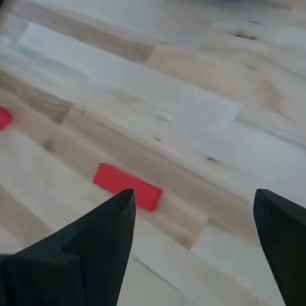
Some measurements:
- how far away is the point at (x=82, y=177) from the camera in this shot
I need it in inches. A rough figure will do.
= 15
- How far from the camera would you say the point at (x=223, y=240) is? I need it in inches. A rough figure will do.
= 11
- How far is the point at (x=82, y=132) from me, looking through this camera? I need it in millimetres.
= 408
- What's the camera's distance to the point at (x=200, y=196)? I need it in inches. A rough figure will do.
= 12
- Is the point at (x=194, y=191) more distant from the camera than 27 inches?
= Nope
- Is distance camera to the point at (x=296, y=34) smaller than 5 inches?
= Nope
